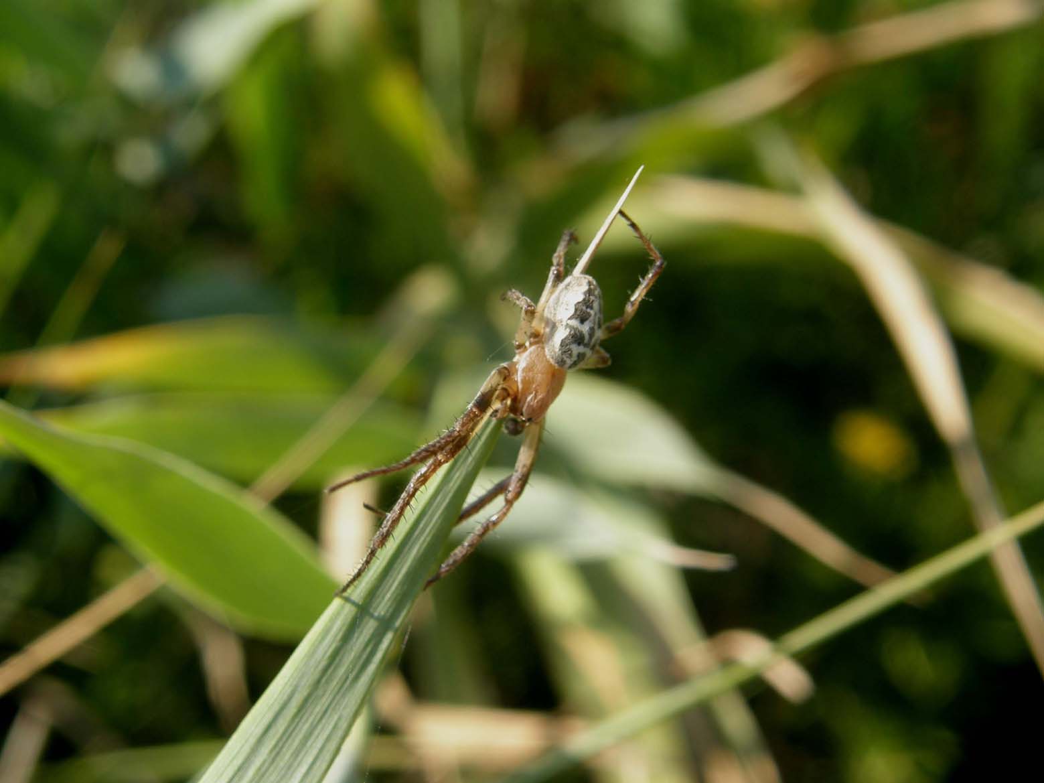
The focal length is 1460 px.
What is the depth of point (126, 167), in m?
0.096
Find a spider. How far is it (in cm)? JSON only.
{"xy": [521, 384], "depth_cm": 6.5}
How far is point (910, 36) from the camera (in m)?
0.091
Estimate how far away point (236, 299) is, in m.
0.096
